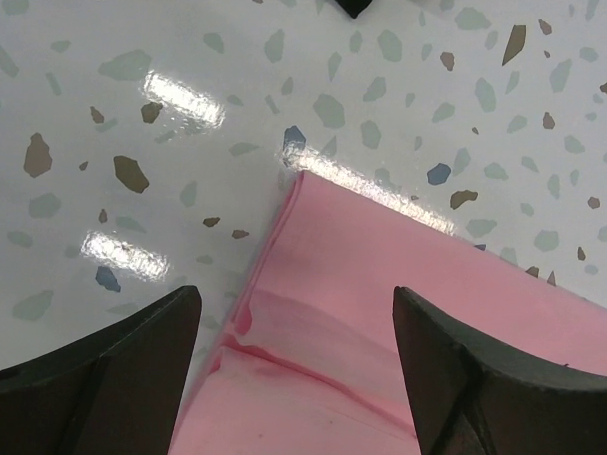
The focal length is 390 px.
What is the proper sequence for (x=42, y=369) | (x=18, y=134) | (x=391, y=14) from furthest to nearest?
(x=391, y=14) → (x=18, y=134) → (x=42, y=369)

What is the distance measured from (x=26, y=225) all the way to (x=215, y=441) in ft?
0.51

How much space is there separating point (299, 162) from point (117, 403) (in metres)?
0.15

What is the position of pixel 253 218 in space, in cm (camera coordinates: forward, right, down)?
(21.4, -2.7, -0.5)

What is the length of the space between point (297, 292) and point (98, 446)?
0.492 ft

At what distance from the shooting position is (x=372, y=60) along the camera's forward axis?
21.5cm

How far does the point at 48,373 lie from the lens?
0.07 meters

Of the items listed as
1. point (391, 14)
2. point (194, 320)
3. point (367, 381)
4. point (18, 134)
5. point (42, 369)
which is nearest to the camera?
point (42, 369)

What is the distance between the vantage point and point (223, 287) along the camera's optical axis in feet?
0.71

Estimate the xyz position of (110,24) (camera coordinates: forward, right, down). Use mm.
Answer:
(191, -93, -98)

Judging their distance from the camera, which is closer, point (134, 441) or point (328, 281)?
point (134, 441)

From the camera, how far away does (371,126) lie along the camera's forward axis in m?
0.22

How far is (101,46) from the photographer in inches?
7.52

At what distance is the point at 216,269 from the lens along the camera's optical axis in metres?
0.21

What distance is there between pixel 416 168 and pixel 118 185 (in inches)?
6.42

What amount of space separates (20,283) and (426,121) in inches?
9.18

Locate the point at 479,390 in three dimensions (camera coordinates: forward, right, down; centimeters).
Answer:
(7.3, 3.4, 3.1)

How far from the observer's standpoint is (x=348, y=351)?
0.23 meters

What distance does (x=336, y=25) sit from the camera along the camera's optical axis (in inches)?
8.24

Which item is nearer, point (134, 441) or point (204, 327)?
point (134, 441)

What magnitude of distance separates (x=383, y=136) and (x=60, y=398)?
195 millimetres

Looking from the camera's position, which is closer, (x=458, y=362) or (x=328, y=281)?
(x=458, y=362)

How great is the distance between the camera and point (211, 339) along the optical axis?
218 mm
